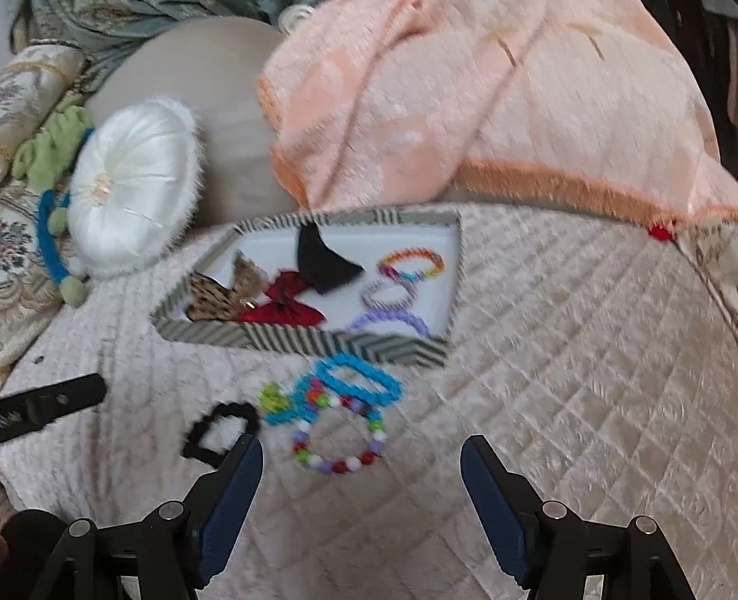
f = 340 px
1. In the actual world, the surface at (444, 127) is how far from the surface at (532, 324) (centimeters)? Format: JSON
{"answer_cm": 31.8}
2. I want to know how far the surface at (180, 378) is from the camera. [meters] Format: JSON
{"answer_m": 0.301}
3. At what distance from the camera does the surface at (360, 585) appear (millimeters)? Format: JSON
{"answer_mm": 143}
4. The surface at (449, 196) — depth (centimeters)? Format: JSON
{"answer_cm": 52.3}
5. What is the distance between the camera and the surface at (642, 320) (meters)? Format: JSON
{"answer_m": 0.277}
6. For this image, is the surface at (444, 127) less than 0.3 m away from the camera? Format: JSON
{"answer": false}
